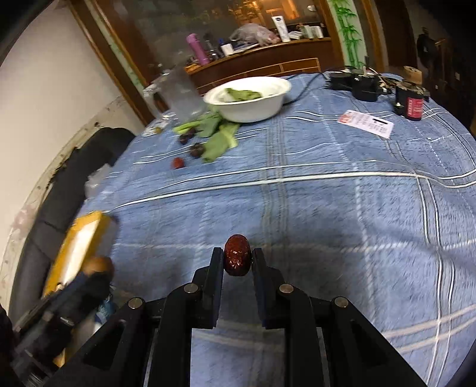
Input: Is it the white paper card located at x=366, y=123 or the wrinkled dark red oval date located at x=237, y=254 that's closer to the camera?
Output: wrinkled dark red oval date
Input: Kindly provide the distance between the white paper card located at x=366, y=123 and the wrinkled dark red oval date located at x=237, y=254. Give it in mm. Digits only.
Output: 260
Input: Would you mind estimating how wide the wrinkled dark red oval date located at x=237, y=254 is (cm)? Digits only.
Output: 1.8
